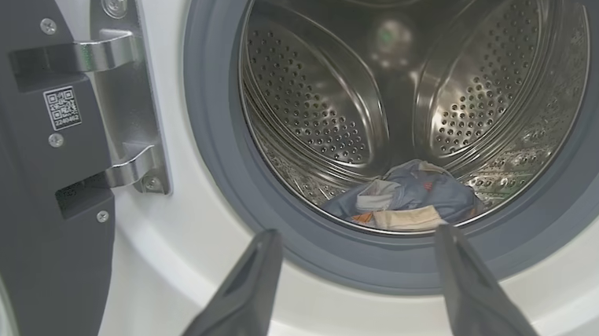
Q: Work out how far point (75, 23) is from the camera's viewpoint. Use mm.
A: 244 mm.
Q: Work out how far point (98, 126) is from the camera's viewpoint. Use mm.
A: 237 mm.
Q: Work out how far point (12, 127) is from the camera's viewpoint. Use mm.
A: 196 mm.
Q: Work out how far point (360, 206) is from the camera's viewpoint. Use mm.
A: 446 mm.
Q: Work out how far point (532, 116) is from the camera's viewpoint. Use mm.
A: 538 mm.
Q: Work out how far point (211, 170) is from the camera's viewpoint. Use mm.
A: 292 mm.
